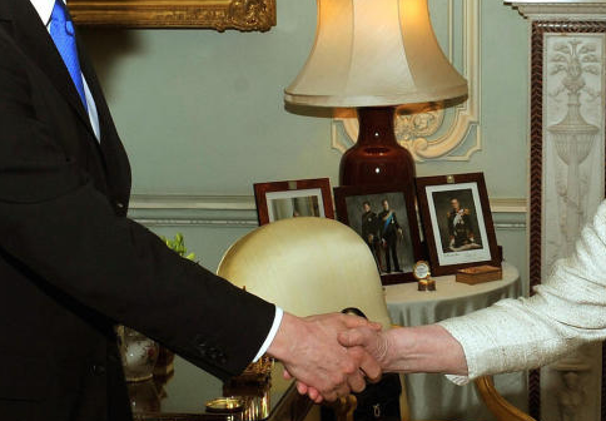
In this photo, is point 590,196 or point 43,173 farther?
point 590,196

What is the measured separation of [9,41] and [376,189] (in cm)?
208

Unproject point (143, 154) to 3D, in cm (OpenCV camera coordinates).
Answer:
(-59, -21, 445)

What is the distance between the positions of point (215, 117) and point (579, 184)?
1329mm

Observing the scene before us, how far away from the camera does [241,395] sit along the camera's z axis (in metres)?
2.44

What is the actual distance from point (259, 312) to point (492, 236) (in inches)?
80.1

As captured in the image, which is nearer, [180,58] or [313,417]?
[313,417]

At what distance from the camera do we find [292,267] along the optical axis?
315cm

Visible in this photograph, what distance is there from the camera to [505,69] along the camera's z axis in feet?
13.7

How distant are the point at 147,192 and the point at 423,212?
3.69ft

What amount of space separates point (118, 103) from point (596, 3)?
1758mm

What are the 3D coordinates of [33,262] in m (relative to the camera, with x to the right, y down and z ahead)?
(-0.40, 0.08, 1.84)

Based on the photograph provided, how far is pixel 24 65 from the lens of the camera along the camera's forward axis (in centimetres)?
186

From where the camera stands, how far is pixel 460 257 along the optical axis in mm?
3914

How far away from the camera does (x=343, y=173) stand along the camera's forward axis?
392cm

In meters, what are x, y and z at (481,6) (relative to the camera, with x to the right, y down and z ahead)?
(0.63, -0.71, 4.15)

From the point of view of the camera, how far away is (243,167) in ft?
14.4

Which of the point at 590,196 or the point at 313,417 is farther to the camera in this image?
the point at 590,196

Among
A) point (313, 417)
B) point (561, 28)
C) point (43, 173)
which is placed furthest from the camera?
point (561, 28)

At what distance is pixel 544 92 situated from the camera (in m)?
3.94

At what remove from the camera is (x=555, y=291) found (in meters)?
2.15

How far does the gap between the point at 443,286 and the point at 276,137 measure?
3.12ft

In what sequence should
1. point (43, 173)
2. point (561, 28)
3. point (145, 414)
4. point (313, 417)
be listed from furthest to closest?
1. point (561, 28)
2. point (313, 417)
3. point (145, 414)
4. point (43, 173)
